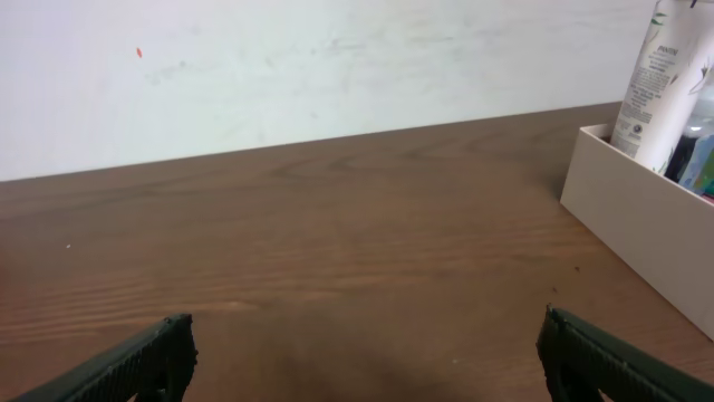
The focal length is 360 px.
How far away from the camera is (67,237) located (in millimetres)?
435

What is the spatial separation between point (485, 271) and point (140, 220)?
0.413m

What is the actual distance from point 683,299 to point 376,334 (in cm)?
24.0

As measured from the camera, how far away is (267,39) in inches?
20.68

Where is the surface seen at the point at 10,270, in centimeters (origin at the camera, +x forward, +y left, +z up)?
(39.0, 37.9, -7.5)

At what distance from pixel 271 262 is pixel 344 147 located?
10.59 inches

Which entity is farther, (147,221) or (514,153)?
(514,153)

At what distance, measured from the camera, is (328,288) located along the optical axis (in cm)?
33.2

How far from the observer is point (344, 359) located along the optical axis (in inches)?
10.72

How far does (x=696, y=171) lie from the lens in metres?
0.348

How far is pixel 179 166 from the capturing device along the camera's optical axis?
57.4 cm

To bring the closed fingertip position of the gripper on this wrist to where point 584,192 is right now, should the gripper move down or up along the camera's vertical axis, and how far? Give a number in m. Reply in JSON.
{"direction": "up", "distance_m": 0.043}

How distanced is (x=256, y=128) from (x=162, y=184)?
16.5cm

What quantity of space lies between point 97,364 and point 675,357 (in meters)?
0.338

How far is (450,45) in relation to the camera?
1.856 feet

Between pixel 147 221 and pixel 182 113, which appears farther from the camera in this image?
pixel 182 113

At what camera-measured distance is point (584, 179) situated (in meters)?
0.367

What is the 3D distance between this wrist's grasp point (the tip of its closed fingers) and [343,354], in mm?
198

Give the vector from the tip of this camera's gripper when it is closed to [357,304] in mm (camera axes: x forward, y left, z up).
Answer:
(219, 1, -55)

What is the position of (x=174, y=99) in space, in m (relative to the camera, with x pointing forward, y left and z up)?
(0.550, 0.283, 0.155)

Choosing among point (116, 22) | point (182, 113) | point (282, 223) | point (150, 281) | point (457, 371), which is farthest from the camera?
point (182, 113)

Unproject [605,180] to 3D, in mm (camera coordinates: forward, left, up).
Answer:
(337, -230, 20)

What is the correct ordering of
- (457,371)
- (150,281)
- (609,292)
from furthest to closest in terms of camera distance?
(150,281) > (609,292) > (457,371)

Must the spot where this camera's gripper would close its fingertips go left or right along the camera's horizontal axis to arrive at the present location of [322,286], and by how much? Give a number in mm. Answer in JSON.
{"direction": "left", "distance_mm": 33}

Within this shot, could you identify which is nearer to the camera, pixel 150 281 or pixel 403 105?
pixel 150 281

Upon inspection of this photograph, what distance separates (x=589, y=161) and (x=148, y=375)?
394mm

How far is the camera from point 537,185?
44.9 cm
